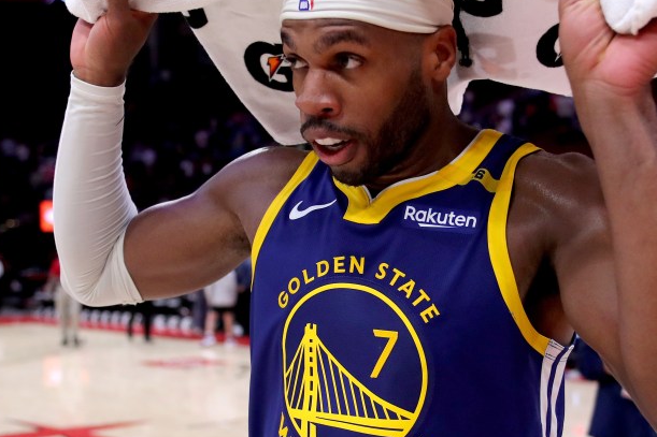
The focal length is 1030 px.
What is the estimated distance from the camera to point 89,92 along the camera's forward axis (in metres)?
1.66

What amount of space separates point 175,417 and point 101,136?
311 inches

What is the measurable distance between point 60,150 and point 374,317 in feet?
2.10

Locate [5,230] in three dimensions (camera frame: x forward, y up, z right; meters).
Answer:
(25.12, -0.30, -7.84)

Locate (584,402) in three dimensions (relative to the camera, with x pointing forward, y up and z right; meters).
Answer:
(10.32, -1.87, 2.61)

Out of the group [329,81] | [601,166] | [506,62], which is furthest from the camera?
[506,62]

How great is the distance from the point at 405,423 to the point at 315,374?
148 millimetres

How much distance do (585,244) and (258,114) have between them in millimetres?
764

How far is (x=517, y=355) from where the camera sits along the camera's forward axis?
1.29m

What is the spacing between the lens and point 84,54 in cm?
166

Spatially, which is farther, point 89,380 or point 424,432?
point 89,380

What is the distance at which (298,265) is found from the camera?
4.71 feet

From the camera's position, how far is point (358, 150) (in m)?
1.36

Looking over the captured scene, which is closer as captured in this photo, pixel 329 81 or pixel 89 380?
pixel 329 81

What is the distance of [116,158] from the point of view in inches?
66.4

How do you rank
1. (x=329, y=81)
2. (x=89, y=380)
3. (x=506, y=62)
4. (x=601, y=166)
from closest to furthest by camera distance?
(x=601, y=166) < (x=329, y=81) < (x=506, y=62) < (x=89, y=380)

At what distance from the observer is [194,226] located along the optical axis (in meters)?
1.70

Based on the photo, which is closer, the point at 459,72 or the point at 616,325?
the point at 616,325

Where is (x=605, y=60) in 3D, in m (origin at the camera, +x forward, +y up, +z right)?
(1.11, 0.17, 0.30)

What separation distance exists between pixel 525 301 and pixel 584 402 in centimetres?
948

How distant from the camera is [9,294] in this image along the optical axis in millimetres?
22832

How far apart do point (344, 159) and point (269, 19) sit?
0.42 meters

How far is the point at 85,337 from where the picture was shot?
1704cm
